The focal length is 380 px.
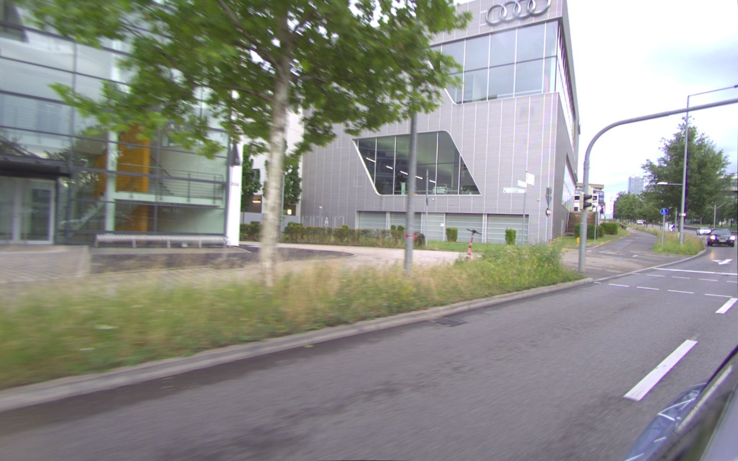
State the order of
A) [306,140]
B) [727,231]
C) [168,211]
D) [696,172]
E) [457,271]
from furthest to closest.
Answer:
[727,231]
[696,172]
[168,211]
[457,271]
[306,140]

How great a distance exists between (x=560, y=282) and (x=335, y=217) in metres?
37.6

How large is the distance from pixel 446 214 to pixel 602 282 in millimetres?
28483

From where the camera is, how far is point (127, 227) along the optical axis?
15501 mm

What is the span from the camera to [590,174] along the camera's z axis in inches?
536

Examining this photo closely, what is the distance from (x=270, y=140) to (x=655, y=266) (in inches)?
713

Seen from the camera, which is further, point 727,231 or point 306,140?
point 727,231

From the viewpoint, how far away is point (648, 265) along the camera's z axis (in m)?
16.8

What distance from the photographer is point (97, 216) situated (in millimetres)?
14951

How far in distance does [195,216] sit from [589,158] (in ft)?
56.5

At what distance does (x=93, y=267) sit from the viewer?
9457 mm

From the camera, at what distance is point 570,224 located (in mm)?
50332

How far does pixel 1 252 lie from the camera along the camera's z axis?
1140cm

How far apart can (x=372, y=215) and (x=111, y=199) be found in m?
31.5

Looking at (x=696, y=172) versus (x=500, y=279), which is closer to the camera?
(x=500, y=279)

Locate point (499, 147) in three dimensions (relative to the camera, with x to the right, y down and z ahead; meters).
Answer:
(13.02, -7.33, 36.81)

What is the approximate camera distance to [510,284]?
8.82 metres

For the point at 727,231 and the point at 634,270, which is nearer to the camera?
the point at 634,270

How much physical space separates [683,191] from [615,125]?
28065 millimetres

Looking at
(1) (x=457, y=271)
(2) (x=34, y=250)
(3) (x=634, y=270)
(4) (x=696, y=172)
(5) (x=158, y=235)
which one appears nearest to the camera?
(1) (x=457, y=271)

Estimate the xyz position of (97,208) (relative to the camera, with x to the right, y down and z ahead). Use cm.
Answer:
(-1042, -68, 1494)

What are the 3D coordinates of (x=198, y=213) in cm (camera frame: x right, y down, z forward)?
(-810, -62, 1870)

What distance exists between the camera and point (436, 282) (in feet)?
26.8
